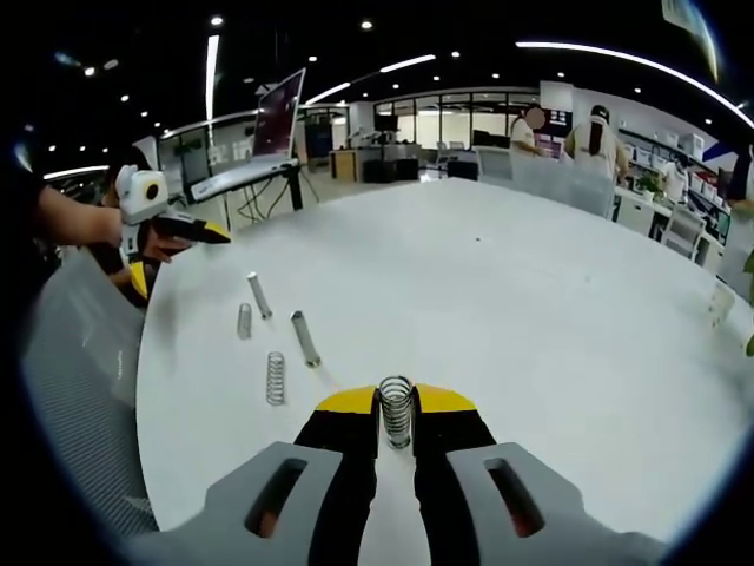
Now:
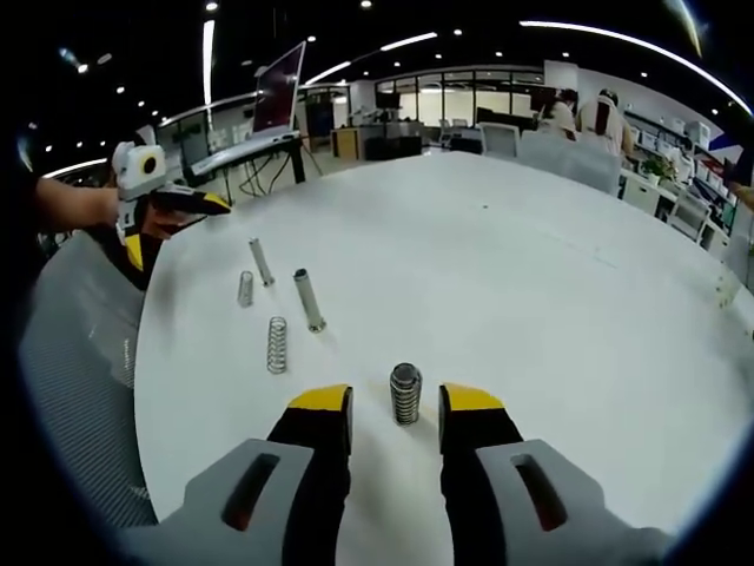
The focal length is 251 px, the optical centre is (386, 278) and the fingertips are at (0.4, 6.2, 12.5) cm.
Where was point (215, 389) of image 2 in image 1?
[216, 416]
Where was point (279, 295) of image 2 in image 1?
[277, 329]
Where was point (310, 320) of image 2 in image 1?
[306, 356]
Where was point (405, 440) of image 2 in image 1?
[397, 460]
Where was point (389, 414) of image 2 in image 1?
[383, 438]
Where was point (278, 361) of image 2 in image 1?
[276, 394]
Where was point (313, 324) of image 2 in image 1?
[310, 360]
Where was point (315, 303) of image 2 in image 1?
[311, 342]
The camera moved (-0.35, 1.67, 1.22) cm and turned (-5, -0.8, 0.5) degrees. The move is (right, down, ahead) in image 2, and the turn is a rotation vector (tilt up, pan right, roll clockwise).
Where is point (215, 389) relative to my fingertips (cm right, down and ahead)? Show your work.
Match in image 1: (216, 416)
Lens distortion: too large to triangulate
Depth by eye ≈ 15.6 cm
Right of the camera ≈ -14.1 cm
Down from the camera ≈ 9.2 cm
From the fingertips = (right, down, depth) - fingertips = (-14.1, 9.2, 15.6) - (0.4, 6.2, 12.5) = (-14.5, 3.0, 3.1) cm
Is that point where the fingertips would close? no
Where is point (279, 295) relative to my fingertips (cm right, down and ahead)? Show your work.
Match in image 1: (277, 329)
Lens distortion: too large to triangulate
Depth by eye ≈ 25.4 cm
Right of the camera ≈ -11.5 cm
Down from the camera ≈ 1.9 cm
From the fingertips = (right, down, depth) - fingertips = (-11.5, 1.9, 25.4) - (0.4, 6.2, 12.5) = (-11.9, -4.3, 12.9) cm
Is that point where the fingertips would close? no
